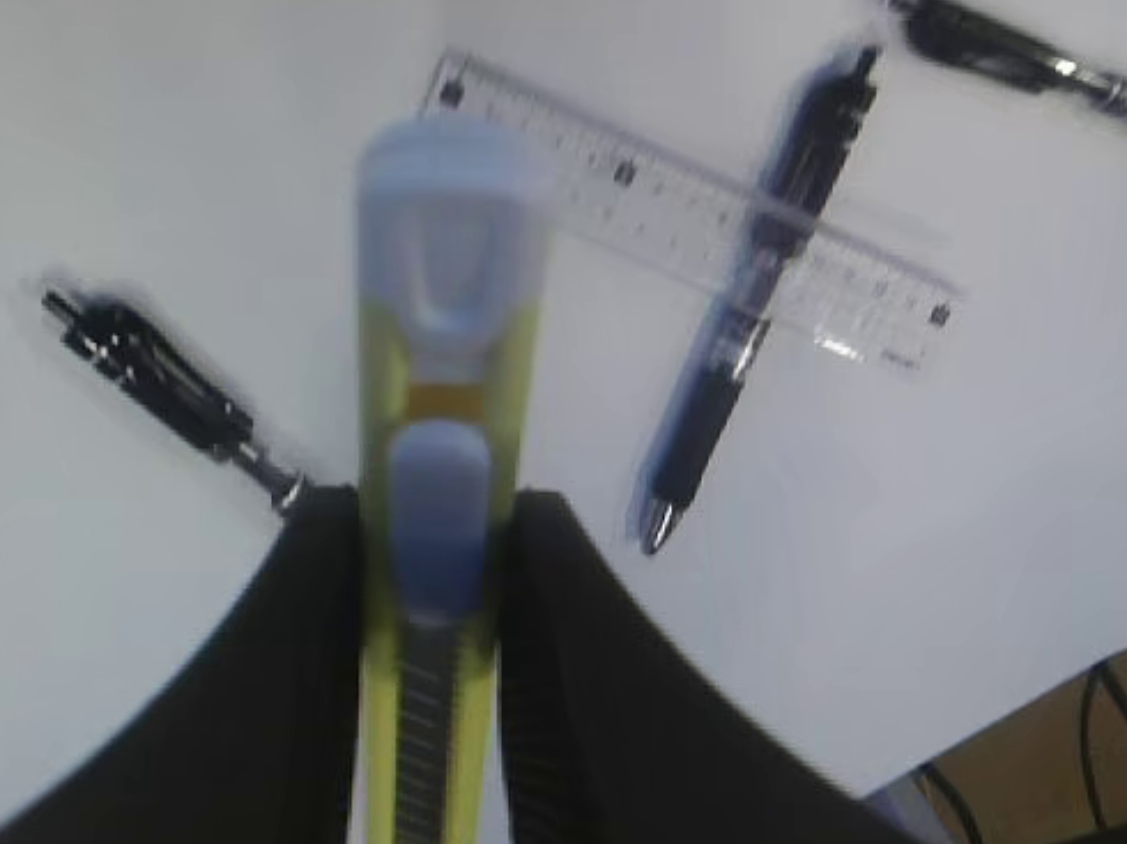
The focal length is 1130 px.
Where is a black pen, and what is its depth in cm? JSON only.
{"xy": [836, 102], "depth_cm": 30.0}
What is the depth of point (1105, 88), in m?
0.321
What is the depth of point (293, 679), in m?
0.082
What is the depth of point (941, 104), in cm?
31.8
